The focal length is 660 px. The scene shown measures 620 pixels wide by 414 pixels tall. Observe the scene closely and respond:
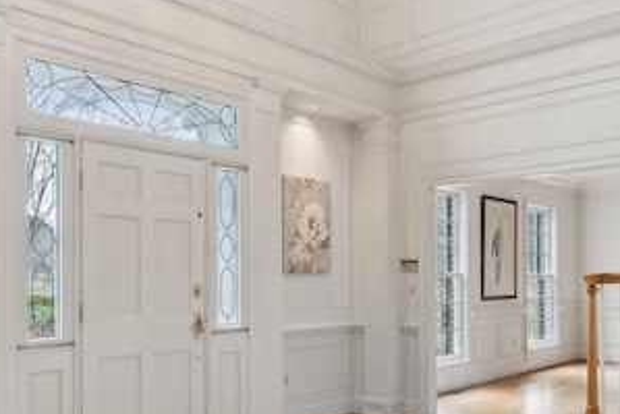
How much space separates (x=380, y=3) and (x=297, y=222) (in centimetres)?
243

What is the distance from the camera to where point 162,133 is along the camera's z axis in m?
4.64

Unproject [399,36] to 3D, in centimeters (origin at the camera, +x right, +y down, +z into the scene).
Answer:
(83, -162, 680)

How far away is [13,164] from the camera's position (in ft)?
12.4

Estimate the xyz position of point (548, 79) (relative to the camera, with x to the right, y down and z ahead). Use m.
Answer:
(1.93, -1.02, 5.89)

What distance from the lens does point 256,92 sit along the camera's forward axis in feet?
17.5

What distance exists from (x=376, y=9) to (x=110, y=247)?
4.03 metres

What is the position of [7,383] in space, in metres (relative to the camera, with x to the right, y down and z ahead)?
(-1.75, 1.02, 3.58)

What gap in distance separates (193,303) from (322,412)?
225 cm

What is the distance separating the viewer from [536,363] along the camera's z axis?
9988 mm

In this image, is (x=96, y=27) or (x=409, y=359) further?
(x=409, y=359)

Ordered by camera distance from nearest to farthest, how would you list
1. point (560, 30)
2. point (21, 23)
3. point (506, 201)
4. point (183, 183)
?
point (21, 23), point (183, 183), point (560, 30), point (506, 201)

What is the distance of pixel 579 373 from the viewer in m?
9.64

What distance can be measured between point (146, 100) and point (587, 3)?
144 inches

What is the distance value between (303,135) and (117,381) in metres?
3.09

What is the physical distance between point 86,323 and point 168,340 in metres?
0.68

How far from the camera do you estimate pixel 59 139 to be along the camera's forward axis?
404 cm

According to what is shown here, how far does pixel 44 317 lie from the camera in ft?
12.8

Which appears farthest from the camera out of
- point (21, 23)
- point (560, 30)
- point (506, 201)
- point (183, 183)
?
point (506, 201)

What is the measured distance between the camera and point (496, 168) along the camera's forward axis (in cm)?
611

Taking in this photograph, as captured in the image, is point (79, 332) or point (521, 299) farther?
point (521, 299)

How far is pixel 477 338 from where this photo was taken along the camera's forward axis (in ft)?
29.0

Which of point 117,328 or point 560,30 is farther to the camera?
point 560,30
